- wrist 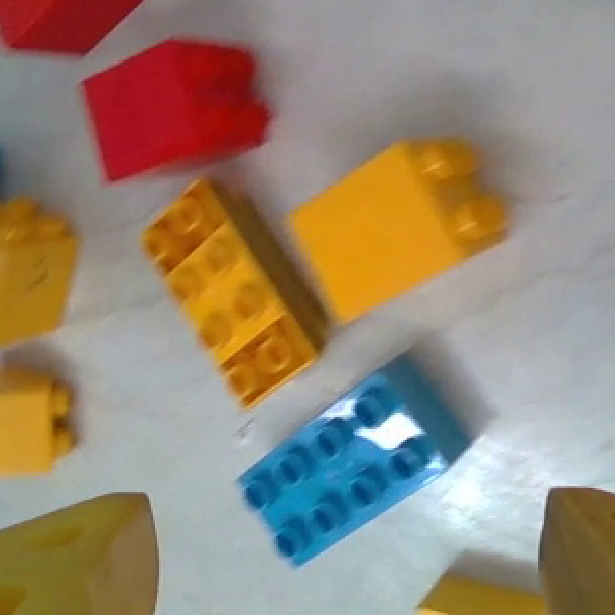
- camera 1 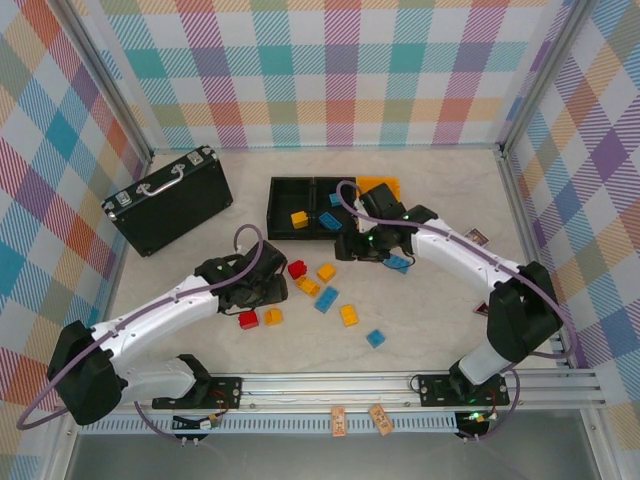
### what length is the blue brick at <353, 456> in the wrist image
66 millimeters.

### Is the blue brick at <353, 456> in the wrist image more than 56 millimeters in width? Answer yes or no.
No.

